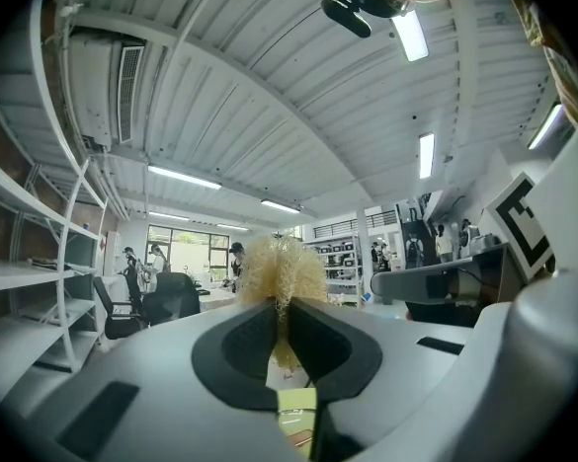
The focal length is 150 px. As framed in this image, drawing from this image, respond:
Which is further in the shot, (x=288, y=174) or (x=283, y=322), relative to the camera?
(x=288, y=174)

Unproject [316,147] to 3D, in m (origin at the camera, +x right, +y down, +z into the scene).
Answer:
(0.453, -1.319, 2.155)

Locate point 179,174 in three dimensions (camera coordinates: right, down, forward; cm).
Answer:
(-166.0, -86.2, 183.7)

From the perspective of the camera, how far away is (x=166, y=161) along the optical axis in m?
1.91

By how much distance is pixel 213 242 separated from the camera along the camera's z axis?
5.01 meters

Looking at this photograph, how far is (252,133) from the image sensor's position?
70.95 inches

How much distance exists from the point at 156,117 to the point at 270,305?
2481 millimetres

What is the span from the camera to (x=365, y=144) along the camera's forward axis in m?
2.06

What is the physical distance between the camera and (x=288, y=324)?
101mm

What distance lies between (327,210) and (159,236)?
5.68 meters

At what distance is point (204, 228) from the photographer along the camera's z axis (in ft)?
15.90

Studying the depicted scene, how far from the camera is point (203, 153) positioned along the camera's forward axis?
2.01 metres

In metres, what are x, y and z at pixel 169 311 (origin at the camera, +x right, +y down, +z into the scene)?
(-0.856, 0.601, 0.820)

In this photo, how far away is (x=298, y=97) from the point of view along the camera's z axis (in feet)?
4.34

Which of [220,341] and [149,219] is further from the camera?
[149,219]

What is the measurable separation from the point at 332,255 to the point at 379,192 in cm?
219.1

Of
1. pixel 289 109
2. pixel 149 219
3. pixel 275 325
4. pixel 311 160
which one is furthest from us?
pixel 149 219

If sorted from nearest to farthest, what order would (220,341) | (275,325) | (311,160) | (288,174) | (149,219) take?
(220,341)
(275,325)
(311,160)
(288,174)
(149,219)

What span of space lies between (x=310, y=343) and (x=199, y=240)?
5646 mm

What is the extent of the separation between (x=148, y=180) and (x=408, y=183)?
20.127 feet

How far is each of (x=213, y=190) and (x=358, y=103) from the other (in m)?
3.23

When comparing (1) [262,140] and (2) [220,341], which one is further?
(1) [262,140]

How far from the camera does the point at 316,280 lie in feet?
0.40
